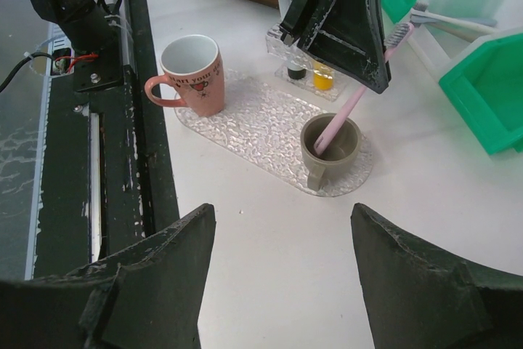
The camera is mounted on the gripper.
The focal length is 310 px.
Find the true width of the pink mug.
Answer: 7.4 cm.
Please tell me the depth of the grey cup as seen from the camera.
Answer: 33.0 cm.
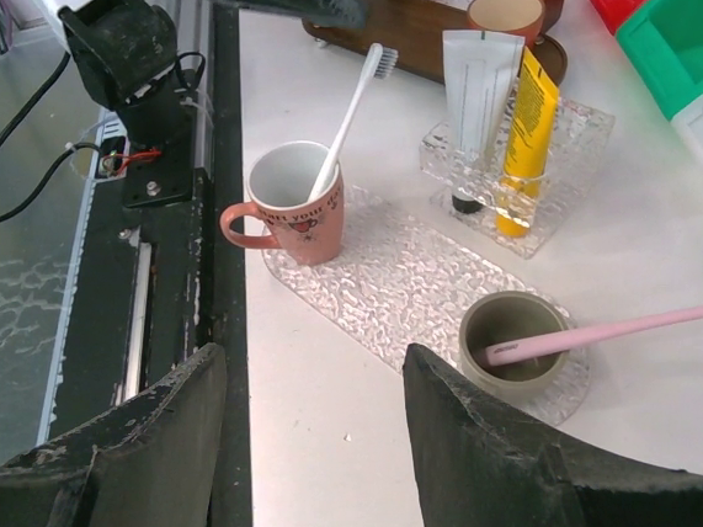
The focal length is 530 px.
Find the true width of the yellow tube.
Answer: 2.7 cm.
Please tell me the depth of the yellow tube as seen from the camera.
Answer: 31.5 cm.
